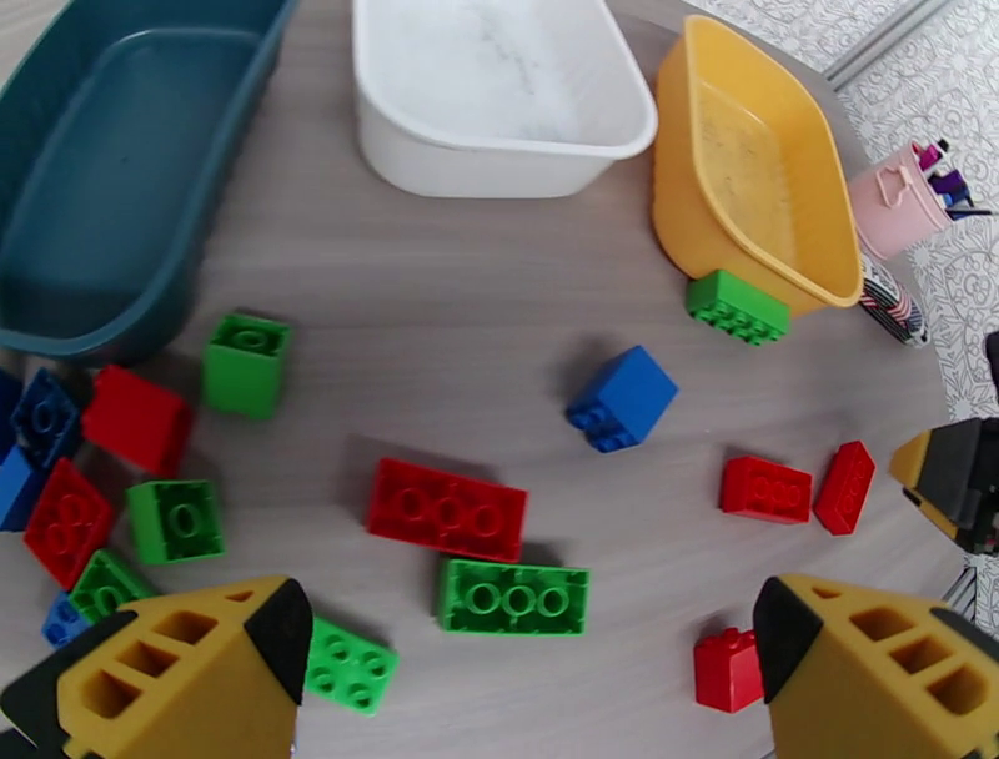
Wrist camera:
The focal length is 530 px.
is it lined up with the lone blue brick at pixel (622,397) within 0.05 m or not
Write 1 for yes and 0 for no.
0
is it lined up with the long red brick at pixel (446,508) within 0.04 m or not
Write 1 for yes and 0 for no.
0
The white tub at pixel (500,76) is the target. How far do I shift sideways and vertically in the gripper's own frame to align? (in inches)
To line the gripper up with the white tub at pixel (500,76) in its own frame, it should move 0.4 in left and 4.6 in up.
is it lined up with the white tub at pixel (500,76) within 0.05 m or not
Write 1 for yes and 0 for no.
0
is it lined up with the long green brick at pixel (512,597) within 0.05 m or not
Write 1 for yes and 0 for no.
0
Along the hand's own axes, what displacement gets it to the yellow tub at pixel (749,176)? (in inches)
You'd move 7.6 in right, 2.0 in up and 13.8 in forward.
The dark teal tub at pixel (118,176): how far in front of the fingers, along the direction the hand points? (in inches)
6.6 in.
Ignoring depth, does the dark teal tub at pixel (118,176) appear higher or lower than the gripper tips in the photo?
In the photo, the dark teal tub at pixel (118,176) appears higher than the gripper tips.
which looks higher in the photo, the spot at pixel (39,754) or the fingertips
The fingertips are higher in the photo.
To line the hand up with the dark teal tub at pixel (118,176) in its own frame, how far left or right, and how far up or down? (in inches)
Move 8.3 in left and 3.3 in up.
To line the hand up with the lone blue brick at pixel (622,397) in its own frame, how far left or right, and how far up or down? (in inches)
Shift 1.9 in right and 1.5 in down.
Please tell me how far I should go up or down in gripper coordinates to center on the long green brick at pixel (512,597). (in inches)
Go 4.0 in down.
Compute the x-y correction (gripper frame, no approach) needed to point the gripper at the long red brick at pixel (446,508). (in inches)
It's 1.2 in left and 2.5 in down.
